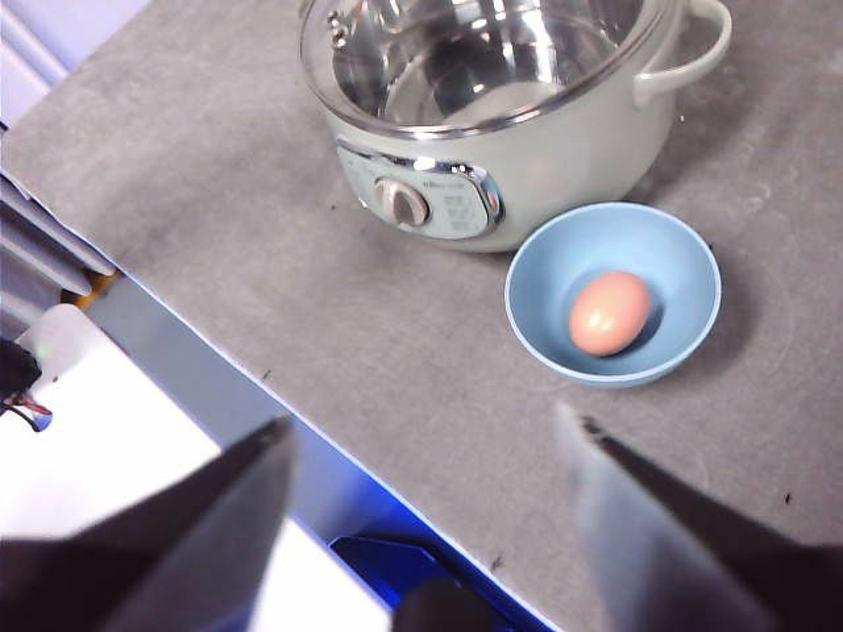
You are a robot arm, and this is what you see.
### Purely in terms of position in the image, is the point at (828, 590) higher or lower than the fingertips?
Lower

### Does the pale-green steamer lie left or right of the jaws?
Right

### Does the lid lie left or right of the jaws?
Right

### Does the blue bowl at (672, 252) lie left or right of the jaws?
Right

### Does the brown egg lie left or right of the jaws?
Right

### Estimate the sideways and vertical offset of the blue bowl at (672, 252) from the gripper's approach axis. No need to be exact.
Right 6 inches, down 1 inch

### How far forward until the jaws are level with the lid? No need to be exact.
17 inches

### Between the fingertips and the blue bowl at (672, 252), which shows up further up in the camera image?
The blue bowl at (672, 252)

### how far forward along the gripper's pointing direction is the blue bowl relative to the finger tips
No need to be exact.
9 inches

